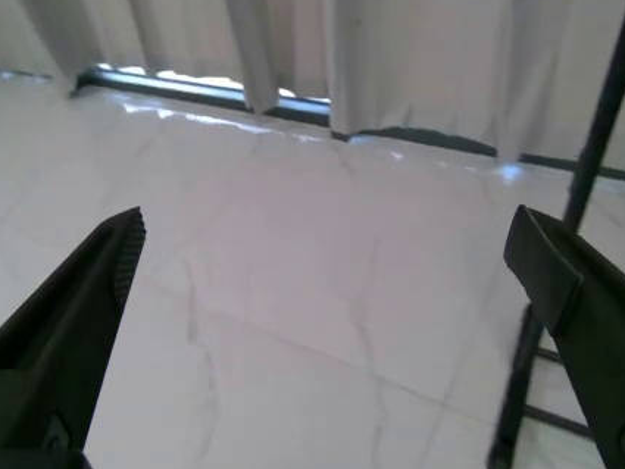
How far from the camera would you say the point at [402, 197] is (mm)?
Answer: 1443
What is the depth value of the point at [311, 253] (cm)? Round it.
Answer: 128
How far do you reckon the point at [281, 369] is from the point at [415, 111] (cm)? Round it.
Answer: 102
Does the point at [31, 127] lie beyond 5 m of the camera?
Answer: No.
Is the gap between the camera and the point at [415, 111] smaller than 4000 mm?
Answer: Yes.
